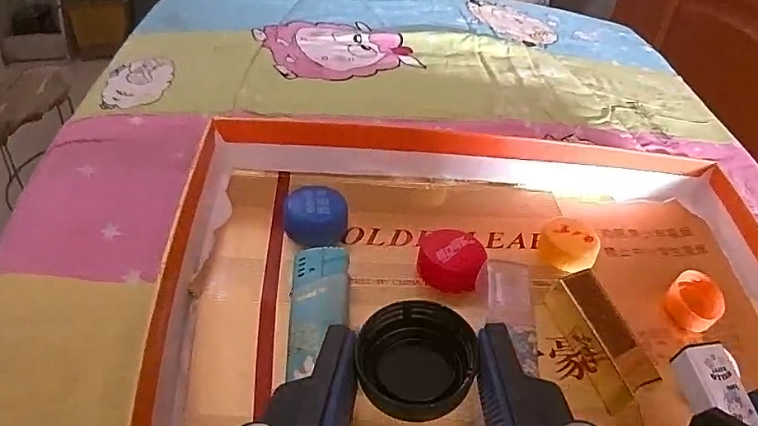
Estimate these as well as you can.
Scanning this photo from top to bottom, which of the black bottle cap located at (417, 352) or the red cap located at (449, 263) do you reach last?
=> The black bottle cap.
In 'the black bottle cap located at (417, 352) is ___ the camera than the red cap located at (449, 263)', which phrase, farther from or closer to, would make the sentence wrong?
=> Farther from.
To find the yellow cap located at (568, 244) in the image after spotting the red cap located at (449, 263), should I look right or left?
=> Right.
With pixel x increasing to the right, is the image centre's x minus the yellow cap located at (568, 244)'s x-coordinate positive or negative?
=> Negative.
